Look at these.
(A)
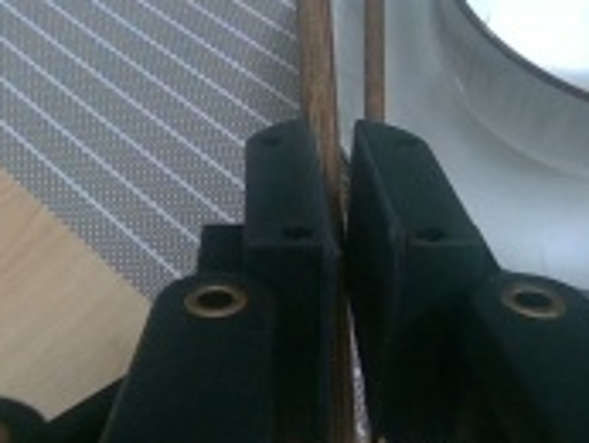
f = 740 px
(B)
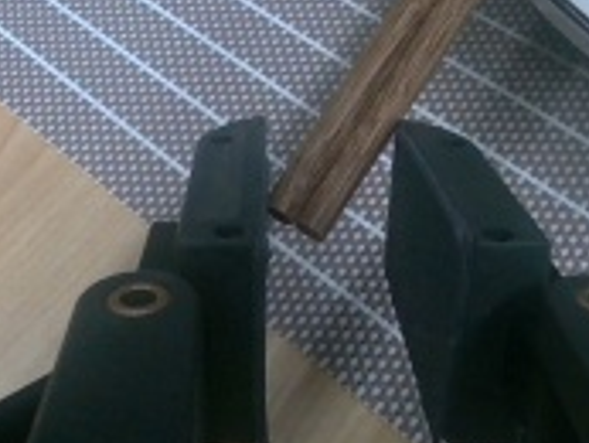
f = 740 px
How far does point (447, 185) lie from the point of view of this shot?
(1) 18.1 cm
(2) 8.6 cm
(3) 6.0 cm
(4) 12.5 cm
(2) 8.6 cm
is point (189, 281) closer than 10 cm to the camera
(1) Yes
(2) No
(1) Yes
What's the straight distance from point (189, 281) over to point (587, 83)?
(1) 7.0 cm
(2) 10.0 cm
(2) 10.0 cm
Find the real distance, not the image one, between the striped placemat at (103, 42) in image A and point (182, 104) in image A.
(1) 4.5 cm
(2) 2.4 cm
(1) 4.5 cm
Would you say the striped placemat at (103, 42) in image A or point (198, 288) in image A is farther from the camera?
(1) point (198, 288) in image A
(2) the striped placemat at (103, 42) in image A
(2) the striped placemat at (103, 42) in image A
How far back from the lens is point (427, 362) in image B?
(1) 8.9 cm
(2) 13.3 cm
(1) 8.9 cm
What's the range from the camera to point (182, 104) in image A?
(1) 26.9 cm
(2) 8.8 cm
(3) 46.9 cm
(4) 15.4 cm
(1) 26.9 cm
